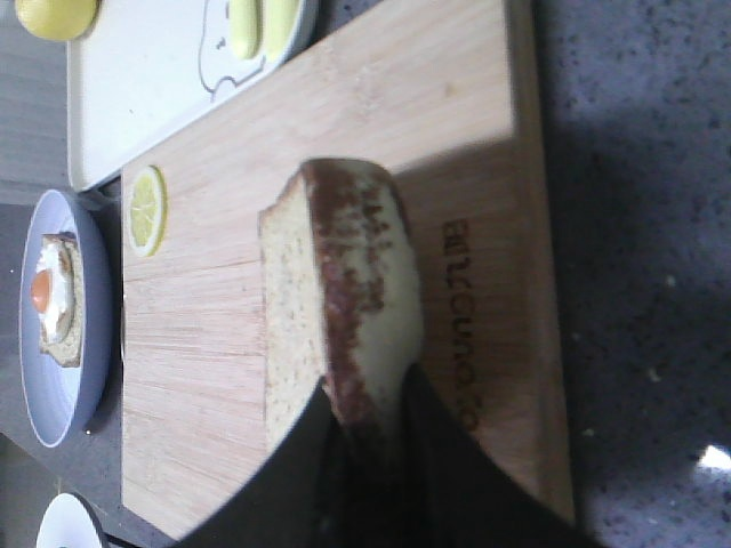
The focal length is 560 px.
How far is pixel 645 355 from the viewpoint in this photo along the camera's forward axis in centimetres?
15.0

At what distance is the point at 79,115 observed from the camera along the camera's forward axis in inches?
21.02

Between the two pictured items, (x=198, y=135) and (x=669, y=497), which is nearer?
(x=669, y=497)

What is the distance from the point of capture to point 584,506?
161mm

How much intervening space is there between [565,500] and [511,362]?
41 mm

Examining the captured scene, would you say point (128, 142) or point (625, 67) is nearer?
point (625, 67)

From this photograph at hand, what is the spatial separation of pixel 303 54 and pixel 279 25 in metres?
0.039

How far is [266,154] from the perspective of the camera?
26.5cm

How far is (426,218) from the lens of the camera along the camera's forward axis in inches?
7.37

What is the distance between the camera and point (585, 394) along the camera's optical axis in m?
0.161

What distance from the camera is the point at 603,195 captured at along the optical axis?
159 millimetres

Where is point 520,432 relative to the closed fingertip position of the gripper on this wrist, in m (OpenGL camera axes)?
(0.042, -0.017, -0.043)

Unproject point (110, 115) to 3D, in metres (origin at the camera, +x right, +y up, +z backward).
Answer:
(-0.211, 0.122, -0.476)

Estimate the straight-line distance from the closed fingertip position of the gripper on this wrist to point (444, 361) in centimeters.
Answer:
6.7

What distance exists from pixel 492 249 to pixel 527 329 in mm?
25

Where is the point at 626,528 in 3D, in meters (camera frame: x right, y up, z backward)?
(0.072, -0.072, -0.153)

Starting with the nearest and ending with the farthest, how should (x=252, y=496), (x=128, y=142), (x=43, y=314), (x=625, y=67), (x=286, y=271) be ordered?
(x=252, y=496) < (x=286, y=271) < (x=625, y=67) < (x=128, y=142) < (x=43, y=314)

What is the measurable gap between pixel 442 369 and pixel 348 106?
0.109m

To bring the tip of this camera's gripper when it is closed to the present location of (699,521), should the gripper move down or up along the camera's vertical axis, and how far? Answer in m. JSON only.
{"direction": "down", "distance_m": 0.033}

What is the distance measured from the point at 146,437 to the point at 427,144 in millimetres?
276

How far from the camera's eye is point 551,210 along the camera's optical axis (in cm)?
17.0

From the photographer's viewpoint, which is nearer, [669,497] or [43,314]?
[669,497]

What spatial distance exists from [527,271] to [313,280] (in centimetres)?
8.2

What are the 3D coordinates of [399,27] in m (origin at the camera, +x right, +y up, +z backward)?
(0.013, 0.083, -0.201)

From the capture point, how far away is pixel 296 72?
9.81 inches

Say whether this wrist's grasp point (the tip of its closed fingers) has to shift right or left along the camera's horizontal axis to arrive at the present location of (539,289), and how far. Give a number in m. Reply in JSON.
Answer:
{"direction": "right", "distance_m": 0.048}

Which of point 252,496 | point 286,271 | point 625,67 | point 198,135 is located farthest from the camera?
point 198,135
